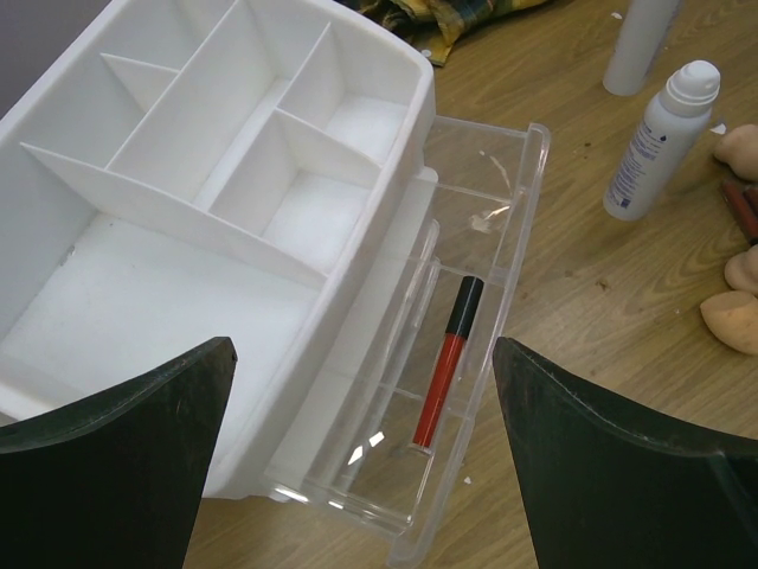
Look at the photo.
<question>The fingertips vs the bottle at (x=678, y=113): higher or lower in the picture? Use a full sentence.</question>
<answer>In the picture, the fingertips appear lower than the bottle at (x=678, y=113).</answer>
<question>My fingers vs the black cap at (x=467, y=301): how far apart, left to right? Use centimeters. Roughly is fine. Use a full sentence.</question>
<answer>Centering the tool tip on the black cap at (x=467, y=301) calls for a sideways translation of 5 cm right.</answer>
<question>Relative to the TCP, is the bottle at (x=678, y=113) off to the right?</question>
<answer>yep</answer>
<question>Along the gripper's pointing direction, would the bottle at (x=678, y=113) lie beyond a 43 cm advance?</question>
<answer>nope</answer>
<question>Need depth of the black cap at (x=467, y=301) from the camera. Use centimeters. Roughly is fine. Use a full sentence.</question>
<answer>The z-distance from the camera to the black cap at (x=467, y=301) is 26 cm.</answer>
